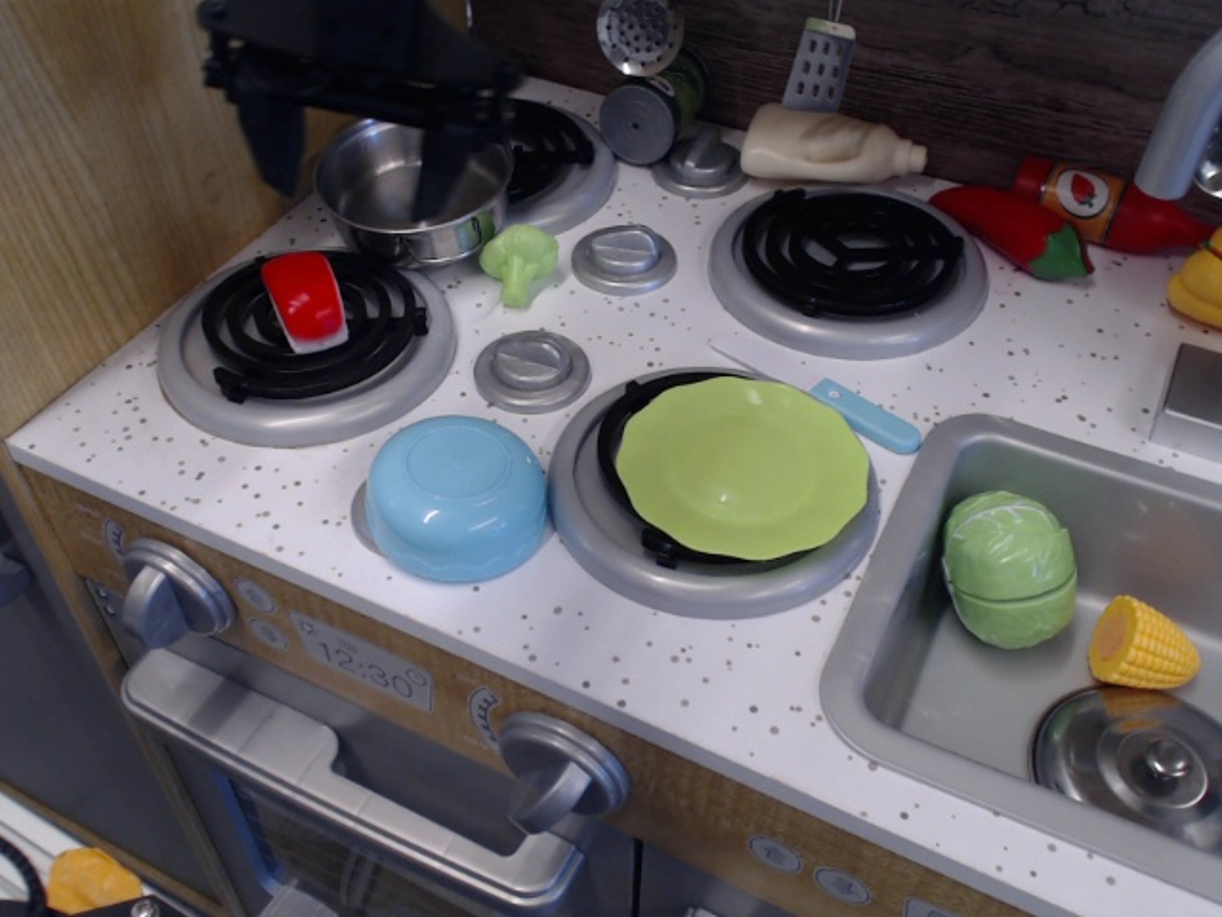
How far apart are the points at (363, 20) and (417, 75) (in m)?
0.03
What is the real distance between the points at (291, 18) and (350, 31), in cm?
3.0
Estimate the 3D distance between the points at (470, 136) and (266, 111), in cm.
6.7
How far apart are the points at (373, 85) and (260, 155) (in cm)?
4.7
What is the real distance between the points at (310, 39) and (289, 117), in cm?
4.3
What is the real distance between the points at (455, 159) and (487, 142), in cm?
1.4
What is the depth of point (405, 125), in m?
0.40
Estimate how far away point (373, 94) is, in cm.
38.8
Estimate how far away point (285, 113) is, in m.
0.40
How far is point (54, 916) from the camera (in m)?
0.26
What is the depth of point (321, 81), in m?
0.39
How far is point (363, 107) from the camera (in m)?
0.39
